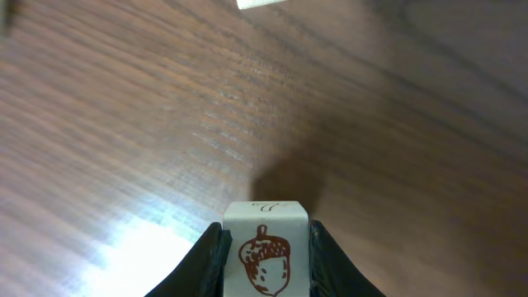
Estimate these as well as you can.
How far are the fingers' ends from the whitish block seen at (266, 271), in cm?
Roughly 0.9 centimeters.
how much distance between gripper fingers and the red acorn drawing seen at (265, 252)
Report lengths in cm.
Roughly 0.4 centimeters.
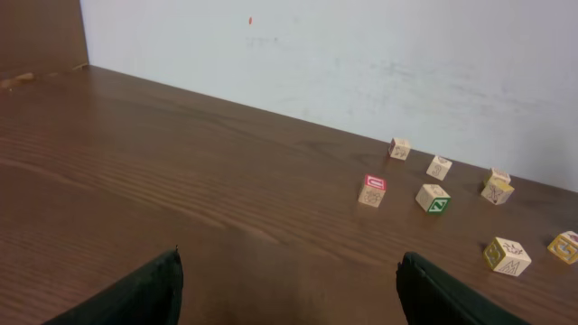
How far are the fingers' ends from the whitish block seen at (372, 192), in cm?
Roughly 33.3 centimeters.
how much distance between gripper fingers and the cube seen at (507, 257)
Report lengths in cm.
Roughly 35.8 centimeters.
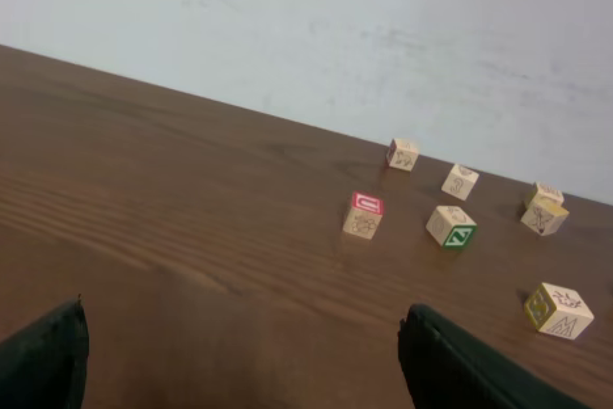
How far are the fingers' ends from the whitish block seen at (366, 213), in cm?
Roughly 33.1 centimeters.
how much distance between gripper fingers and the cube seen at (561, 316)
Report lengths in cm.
Roughly 36.3 centimeters.
